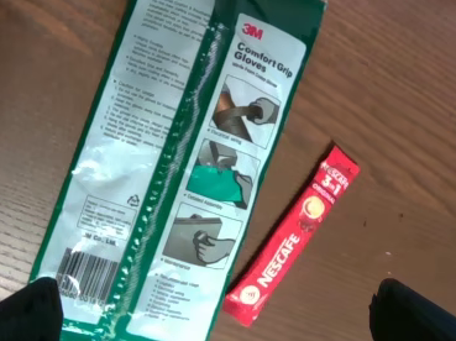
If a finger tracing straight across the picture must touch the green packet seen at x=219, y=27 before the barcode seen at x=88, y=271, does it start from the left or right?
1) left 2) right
2
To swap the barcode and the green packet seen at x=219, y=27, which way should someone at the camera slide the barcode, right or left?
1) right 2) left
1
